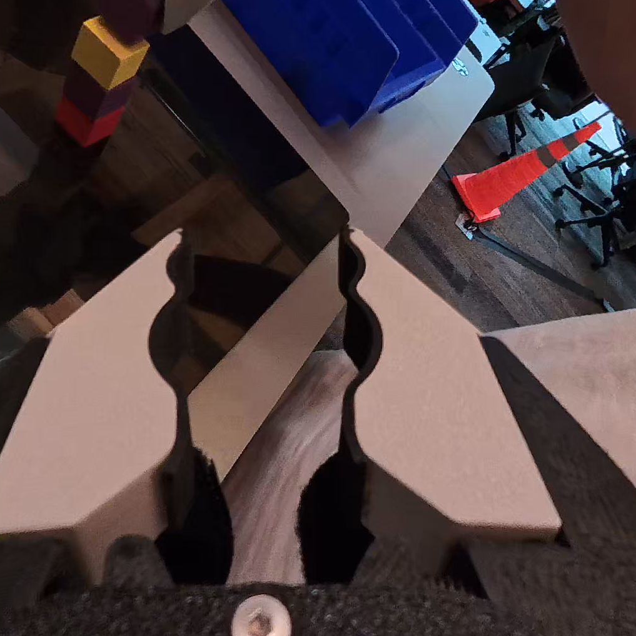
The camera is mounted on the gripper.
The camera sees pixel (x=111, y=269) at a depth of 0.274 metres.
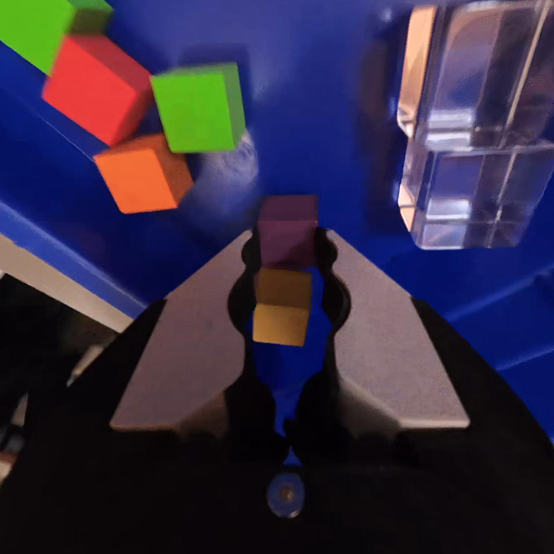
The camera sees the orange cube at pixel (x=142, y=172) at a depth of 0.132 metres.
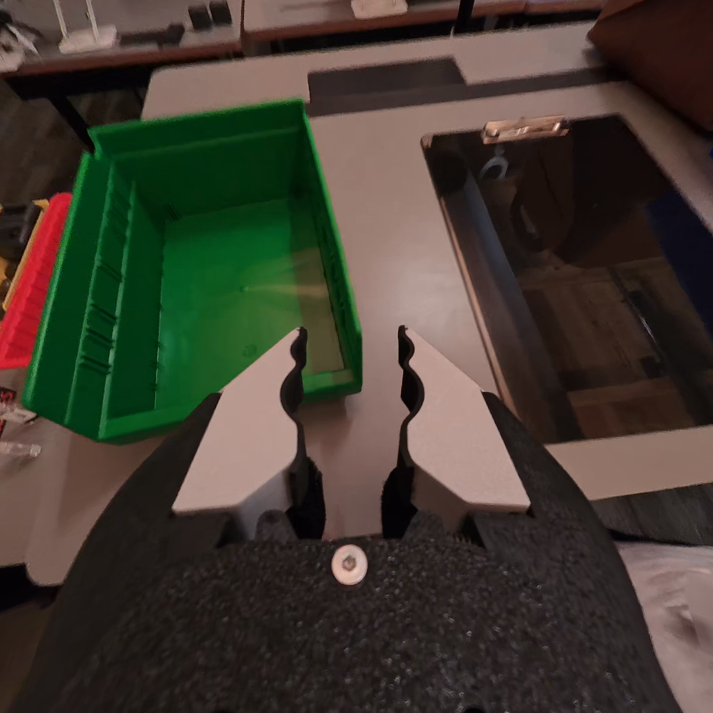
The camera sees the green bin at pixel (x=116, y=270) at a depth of 0.274 metres.
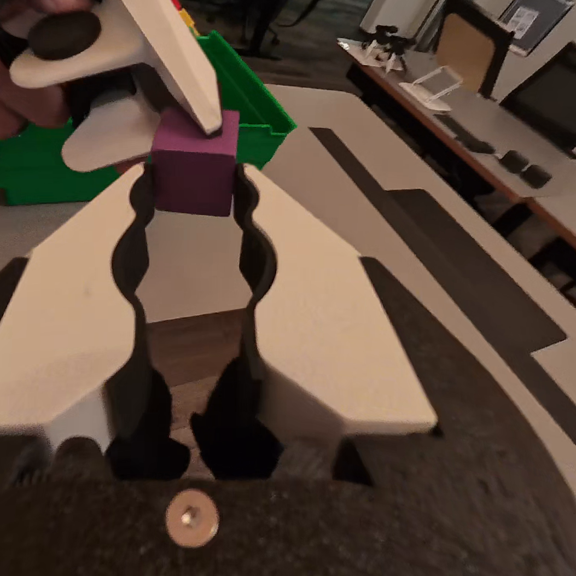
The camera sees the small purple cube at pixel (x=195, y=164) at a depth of 0.124 metres.
